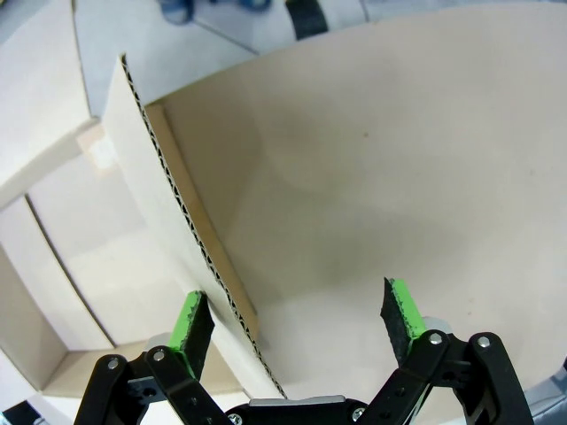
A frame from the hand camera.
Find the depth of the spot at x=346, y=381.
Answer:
39.3 centimeters
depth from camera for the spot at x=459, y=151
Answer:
26.9 centimeters
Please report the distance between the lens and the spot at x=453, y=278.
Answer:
32.1 centimeters
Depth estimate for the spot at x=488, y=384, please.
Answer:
7.2 centimeters
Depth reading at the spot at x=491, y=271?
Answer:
31.4 centimeters
